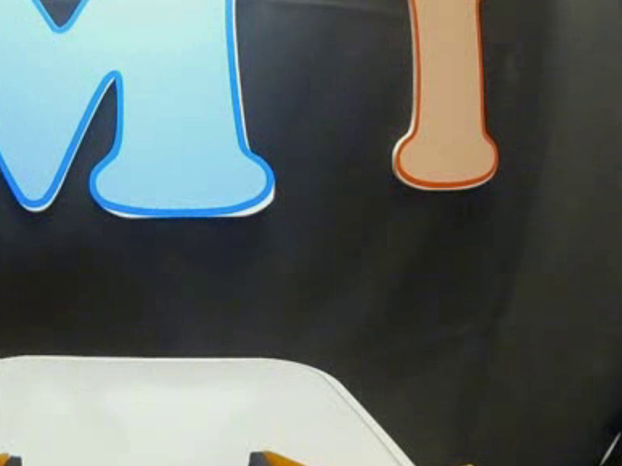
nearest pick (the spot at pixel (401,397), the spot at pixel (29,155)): the spot at pixel (29,155)
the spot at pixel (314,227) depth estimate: 465 millimetres
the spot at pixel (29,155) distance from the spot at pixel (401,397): 475 millimetres
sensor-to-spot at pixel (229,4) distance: 399 millimetres
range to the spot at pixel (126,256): 400 millimetres
